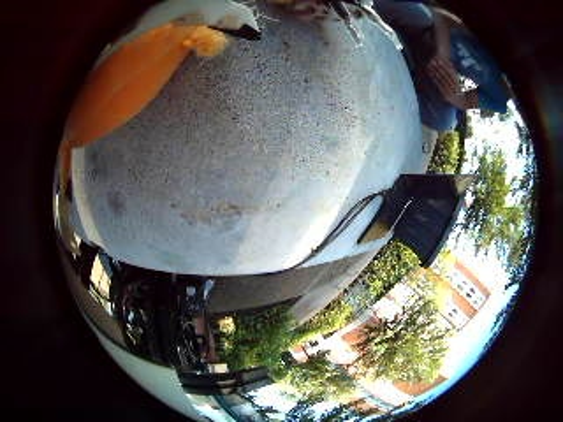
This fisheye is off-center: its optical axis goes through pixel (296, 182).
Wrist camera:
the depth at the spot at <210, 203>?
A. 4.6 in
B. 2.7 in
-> A
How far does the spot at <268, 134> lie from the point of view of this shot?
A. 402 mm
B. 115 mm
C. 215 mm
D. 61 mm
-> B
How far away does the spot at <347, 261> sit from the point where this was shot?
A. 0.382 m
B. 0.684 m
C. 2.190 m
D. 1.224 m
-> C
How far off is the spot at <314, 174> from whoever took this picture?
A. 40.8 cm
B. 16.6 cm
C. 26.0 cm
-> B
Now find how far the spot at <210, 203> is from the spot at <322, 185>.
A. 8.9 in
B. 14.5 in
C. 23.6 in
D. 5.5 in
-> D
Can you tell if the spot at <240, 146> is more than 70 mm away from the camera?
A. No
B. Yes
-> B
